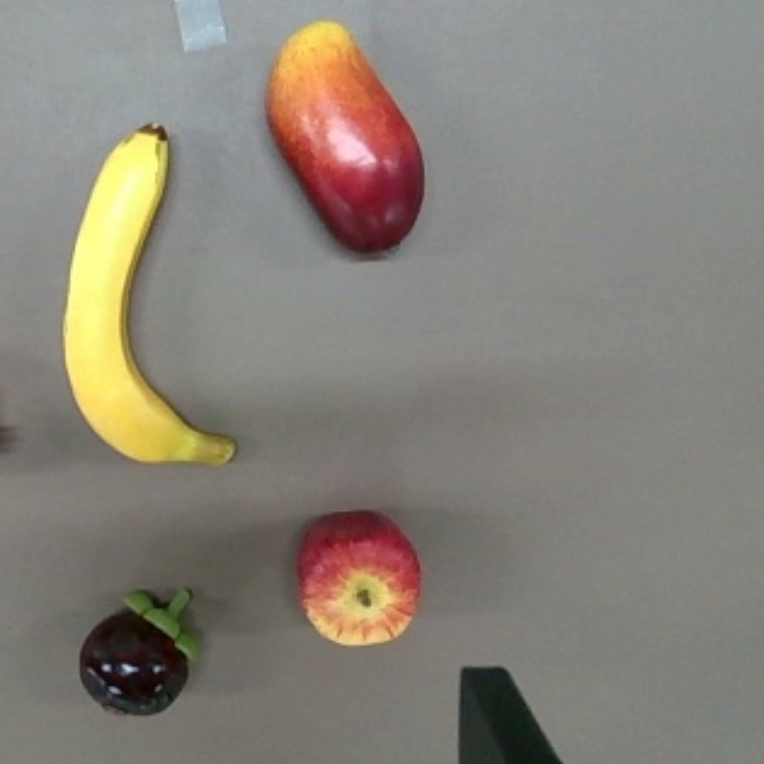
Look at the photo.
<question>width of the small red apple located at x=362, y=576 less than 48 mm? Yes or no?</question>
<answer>No.</answer>
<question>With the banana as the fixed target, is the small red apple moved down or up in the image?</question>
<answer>up</answer>
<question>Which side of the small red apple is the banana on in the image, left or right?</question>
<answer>left</answer>
